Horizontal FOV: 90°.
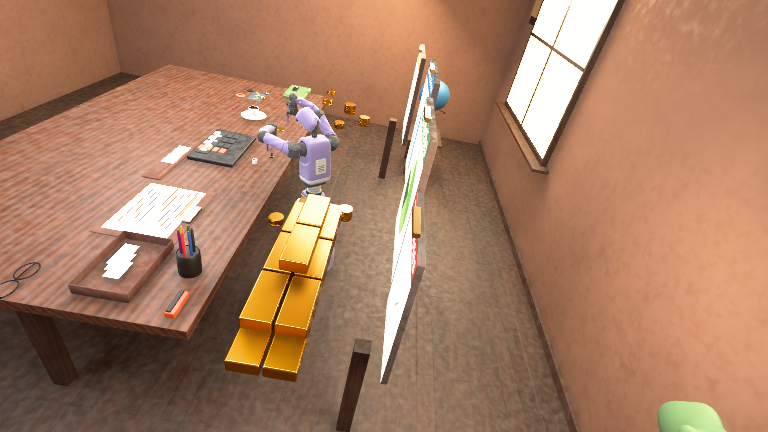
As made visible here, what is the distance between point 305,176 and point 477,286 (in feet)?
5.941

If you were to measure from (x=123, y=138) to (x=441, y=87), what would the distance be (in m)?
3.159

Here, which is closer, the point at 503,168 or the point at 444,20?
the point at 503,168

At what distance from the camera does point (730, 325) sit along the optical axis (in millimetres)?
1623

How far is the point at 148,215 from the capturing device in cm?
221.8

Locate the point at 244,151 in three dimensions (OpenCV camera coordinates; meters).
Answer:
(-1.077, -0.498, 2.996)

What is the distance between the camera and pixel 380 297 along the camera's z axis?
315.3 centimetres

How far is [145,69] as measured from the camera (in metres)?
5.927

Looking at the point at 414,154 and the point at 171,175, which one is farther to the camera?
the point at 171,175

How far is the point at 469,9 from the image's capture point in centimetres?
517.8

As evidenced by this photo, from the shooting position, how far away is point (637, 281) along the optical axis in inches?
86.70

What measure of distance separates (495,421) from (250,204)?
2.091m

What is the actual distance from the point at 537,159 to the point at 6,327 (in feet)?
13.839

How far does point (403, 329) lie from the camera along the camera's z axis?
1469 millimetres

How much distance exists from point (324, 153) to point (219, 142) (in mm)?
906

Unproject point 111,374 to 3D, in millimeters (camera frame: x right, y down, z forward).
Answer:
(-1594, 927, 2270)

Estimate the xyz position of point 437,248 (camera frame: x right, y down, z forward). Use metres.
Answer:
(0.527, 0.320, 3.821)

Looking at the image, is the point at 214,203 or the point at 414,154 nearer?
the point at 414,154

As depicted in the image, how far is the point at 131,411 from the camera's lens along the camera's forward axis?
2129 mm

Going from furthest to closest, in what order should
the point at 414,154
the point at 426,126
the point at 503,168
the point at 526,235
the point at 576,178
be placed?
the point at 503,168 → the point at 526,235 → the point at 576,178 → the point at 414,154 → the point at 426,126

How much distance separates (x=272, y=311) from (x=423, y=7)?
15.989 feet

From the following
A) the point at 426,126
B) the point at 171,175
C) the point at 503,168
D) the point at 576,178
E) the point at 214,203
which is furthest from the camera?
the point at 503,168

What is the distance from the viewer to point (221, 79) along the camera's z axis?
423.1 cm
